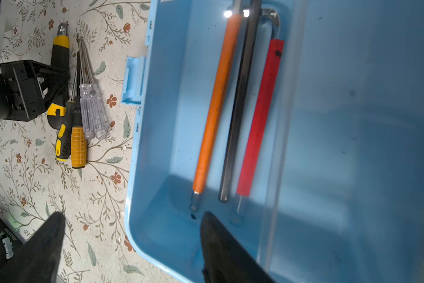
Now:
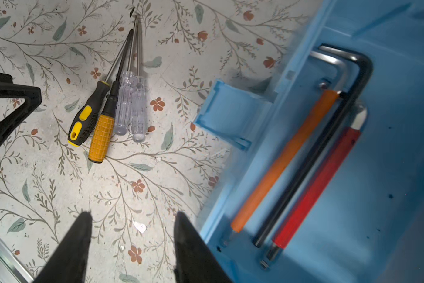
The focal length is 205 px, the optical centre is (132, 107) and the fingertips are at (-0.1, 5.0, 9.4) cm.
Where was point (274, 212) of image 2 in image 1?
[226, 157]
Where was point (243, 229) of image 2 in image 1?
[206, 187]
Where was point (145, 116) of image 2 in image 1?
[105, 115]
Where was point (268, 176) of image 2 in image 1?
[207, 124]
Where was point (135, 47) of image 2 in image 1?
[83, 63]
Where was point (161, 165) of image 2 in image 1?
[128, 153]
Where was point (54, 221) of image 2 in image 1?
[69, 230]
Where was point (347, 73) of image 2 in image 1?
out of view
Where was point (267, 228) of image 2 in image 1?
[226, 178]
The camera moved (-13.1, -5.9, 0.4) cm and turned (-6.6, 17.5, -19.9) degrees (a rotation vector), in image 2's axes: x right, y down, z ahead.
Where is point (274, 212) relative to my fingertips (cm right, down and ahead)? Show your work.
Match in image 1: (226, 157)
Lens distortion: small
Without the rotation = (226, 157) rotated by (6.6, -17.5, 19.9) degrees = (141, 146)
Disparity in x = 141 - 274 = -133 px
Pixels from centre = 141 - 132 = 9 px
Depth = (focal length × move right - pixels from centre × move ahead) / disparity = (205 × (-13.1) - 9 × 0.4) / (-133) = (-2685.5 - 3.6) / (-133) = -2689.1 / (-133) = 20.2 cm
Right of the camera ≈ 14.1 cm
Down from the camera ≈ 9.8 cm
From the fingertips = (right, down, depth) - fingertips = (14.1, 9.8, 20.2) - (-0.1, 5.0, 9.4) = (14.2, 4.8, 10.8) cm
Between the fingers? no
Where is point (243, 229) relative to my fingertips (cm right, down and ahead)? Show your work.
Match in image 1: (206, 187)
Lens distortion: small
Without the rotation = (206, 187) rotated by (6.6, -17.5, 19.9) degrees = (115, 167)
Disparity in x = 115 - 243 = -128 px
Pixels from centre = 115 - 132 = -17 px
Depth = (focal length × move right - pixels from centre × move ahead) / disparity = (205 × (-13.1) - (-17) × 0.4) / (-128) = (-2685.5 - (-6.8)) / (-128) = -2678.7 / (-128) = 20.9 cm
Right of the camera ≈ 11.4 cm
Down from the camera ≈ 11.7 cm
From the fingertips = (right, down, depth) - fingertips = (11.4, 11.7, 20.9) - (-0.1, 5.0, 9.4) = (11.5, 6.7, 11.5) cm
Between the fingers? no
